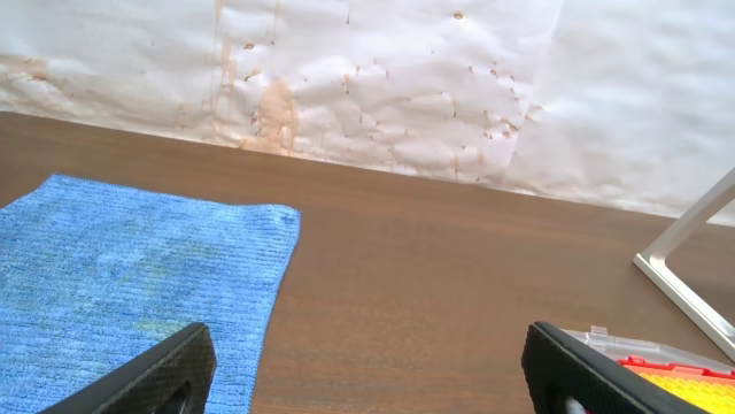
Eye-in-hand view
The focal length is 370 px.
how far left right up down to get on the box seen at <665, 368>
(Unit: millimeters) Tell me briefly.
Approximately 205 mm right and 140 mm down.
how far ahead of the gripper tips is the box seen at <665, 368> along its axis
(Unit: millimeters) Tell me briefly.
122 mm more.
